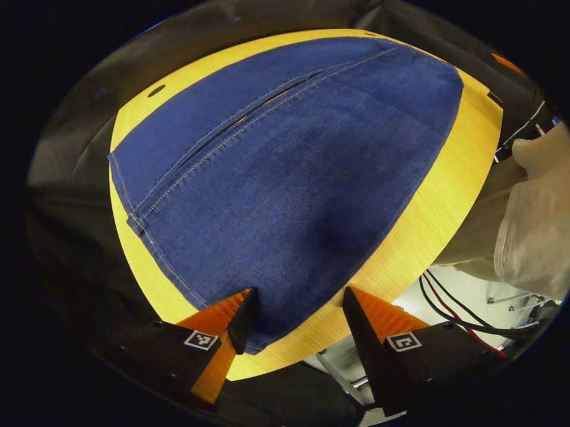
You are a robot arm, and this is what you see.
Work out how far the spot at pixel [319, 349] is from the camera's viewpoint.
12.4 cm
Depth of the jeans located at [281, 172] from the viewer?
14.8 cm
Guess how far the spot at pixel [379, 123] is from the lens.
14.8 cm
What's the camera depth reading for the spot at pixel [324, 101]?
16.3 cm
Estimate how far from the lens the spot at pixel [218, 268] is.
13.9 cm
